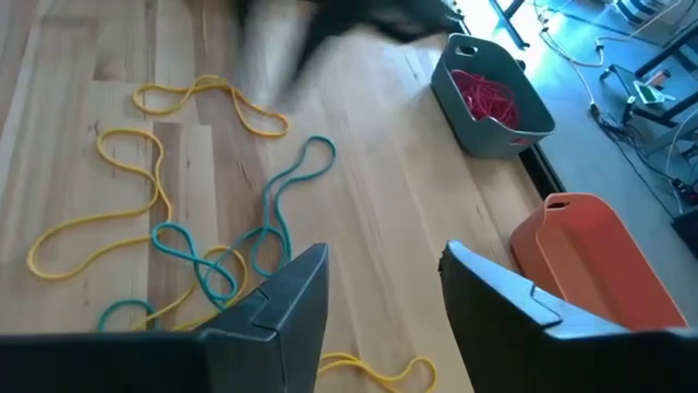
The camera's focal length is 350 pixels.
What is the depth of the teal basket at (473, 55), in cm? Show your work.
True size ≈ 15.8 cm
Opposite edges: (448, 41), (519, 152)
Size in pixels = √((519 − 448)² + (152 − 41)²) = 132 px
Depth = focal length × true size / size in pixels = 350 × 15.8 / 132 = 41.9 cm
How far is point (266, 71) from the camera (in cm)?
35.8
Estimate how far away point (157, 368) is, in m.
0.034
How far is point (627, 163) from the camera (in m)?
2.432
